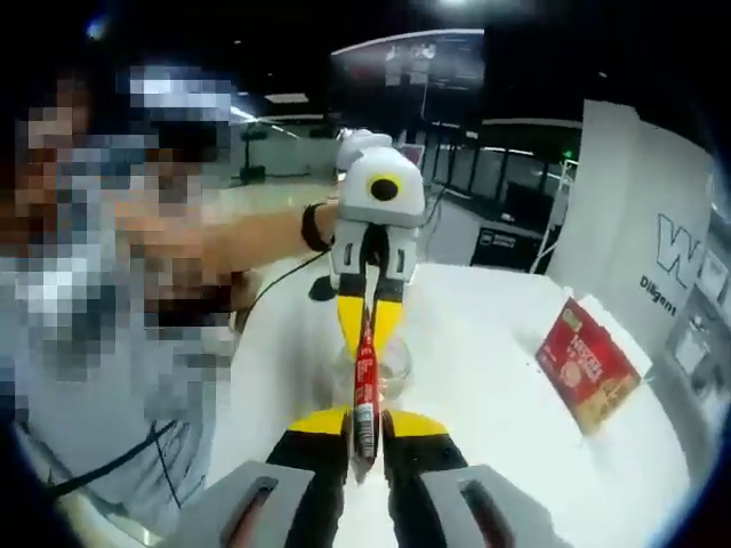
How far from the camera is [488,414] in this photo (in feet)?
1.08

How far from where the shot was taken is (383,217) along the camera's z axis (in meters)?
0.21

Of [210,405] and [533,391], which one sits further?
[533,391]

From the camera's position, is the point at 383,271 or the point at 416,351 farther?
the point at 416,351

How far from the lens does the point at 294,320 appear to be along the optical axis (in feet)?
1.57

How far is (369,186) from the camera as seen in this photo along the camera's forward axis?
0.617 feet

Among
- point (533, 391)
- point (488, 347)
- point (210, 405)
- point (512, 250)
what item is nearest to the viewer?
point (210, 405)

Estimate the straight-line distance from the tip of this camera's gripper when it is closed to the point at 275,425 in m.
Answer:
0.24

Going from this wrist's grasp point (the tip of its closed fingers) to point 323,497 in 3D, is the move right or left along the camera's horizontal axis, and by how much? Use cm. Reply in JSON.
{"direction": "left", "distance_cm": 2.3}

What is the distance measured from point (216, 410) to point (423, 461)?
1.129 ft

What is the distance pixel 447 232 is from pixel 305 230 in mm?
2384

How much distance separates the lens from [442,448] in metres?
0.07

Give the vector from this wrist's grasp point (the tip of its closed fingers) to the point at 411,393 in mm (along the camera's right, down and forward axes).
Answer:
(61, 104, 236)

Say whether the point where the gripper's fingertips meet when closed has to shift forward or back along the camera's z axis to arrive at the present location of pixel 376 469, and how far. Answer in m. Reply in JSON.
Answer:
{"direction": "forward", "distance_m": 0.121}

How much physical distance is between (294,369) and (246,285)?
0.881ft

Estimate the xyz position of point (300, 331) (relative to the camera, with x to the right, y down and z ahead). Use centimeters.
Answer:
(-12.9, 7.1, 45.5)

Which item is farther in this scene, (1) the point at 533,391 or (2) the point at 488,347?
(2) the point at 488,347

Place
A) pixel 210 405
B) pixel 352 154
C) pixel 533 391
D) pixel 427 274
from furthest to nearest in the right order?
pixel 427 274 > pixel 533 391 > pixel 210 405 > pixel 352 154

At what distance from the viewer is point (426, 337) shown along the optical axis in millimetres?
485

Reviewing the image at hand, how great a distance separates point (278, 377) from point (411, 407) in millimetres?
217

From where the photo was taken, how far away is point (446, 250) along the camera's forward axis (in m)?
2.47

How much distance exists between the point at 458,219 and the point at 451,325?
204.2 cm

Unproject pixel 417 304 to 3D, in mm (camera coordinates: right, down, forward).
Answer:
(123, 23, 584)

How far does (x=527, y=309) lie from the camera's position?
0.63 m

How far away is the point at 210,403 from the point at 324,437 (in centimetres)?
32.1

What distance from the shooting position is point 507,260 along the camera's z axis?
2235 millimetres

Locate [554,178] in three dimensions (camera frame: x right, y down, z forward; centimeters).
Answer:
(273.6, -170.5, 241.6)
